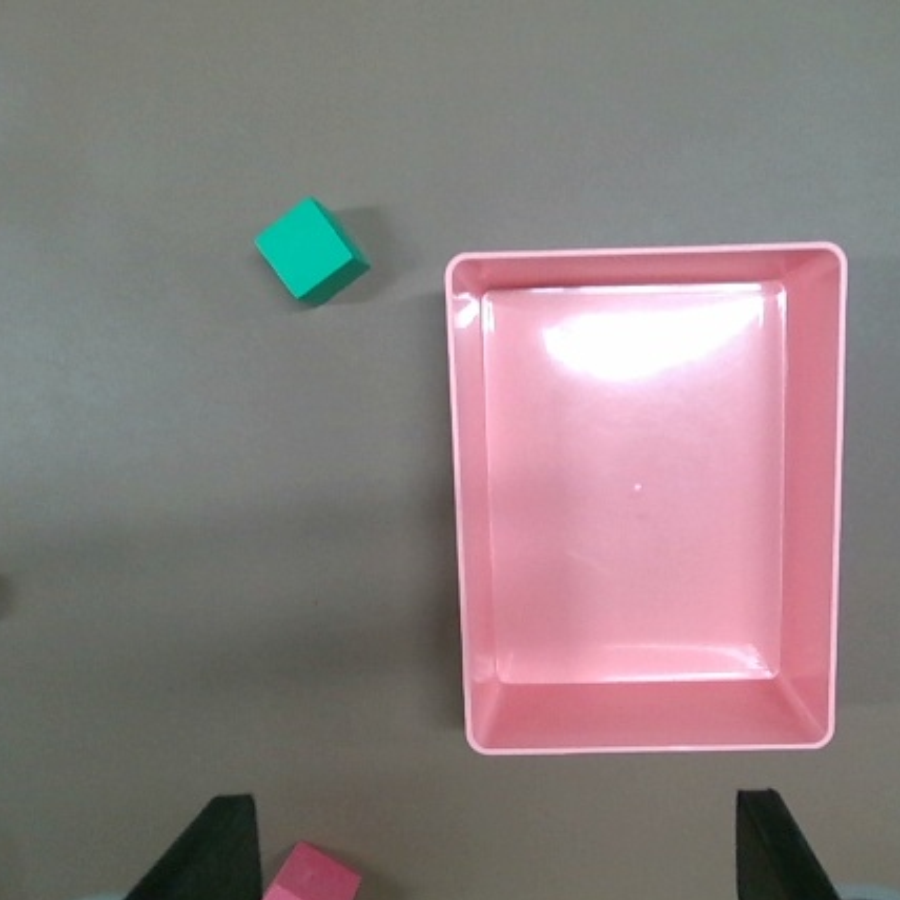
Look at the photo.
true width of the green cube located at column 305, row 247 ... 5.3 cm
